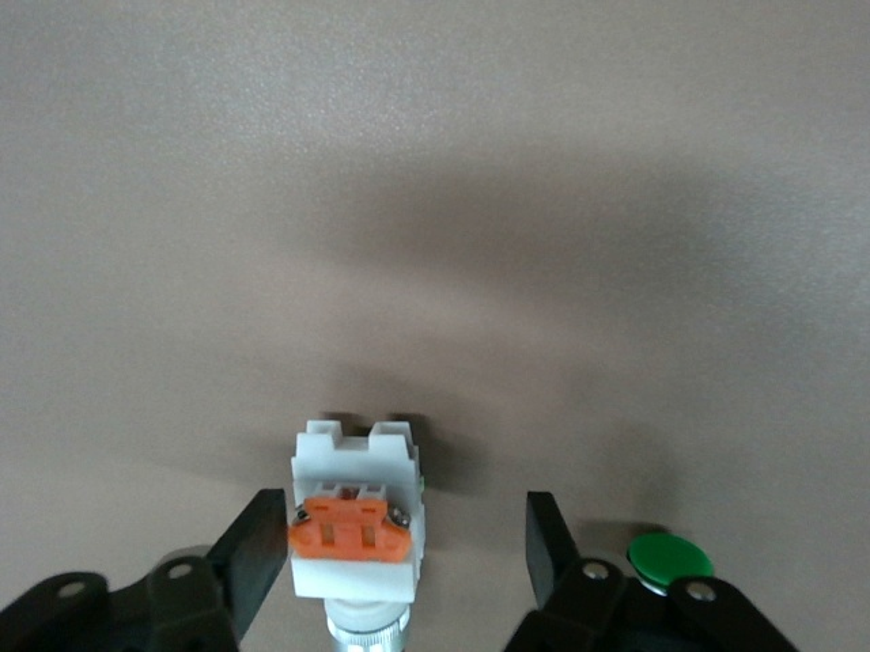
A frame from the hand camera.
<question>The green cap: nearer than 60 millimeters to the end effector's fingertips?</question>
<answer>no</answer>
